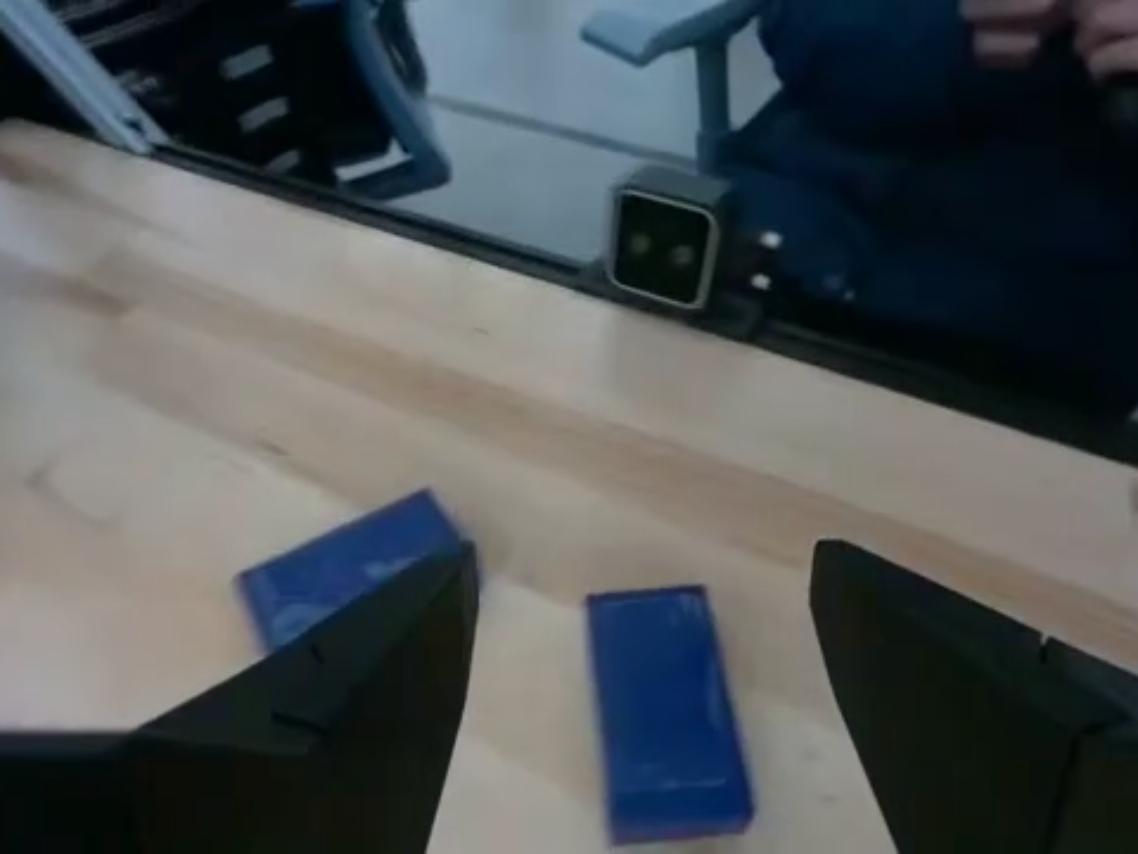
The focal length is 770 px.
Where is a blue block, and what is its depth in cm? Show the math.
Pixel: (676, 772)
Edge pixels: (600, 721), (732, 707)
Span in the image = √((732 − 600)² + (721 − 707)²) = 133 px
Physical span ≈ 3.3 cm
Depth = focal length × physical span ÷ span in the image = 770 × 3.3 ÷ 133 = 19.1 cm
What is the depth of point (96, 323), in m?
0.320
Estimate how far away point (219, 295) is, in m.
0.333
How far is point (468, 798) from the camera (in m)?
0.190
